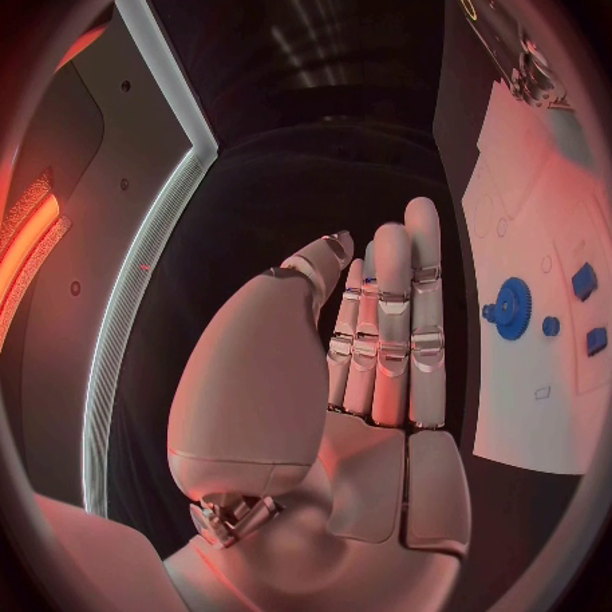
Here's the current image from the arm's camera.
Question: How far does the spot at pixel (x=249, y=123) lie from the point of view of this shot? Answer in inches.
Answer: 40.1

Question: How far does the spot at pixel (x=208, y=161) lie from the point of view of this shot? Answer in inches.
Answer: 46.8

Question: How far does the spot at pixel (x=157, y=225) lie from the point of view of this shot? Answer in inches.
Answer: 39.1

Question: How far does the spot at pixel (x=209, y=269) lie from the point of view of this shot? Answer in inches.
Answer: 31.5

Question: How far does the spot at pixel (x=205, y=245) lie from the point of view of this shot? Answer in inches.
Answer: 34.2

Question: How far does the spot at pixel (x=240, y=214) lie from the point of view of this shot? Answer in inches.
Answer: 32.8

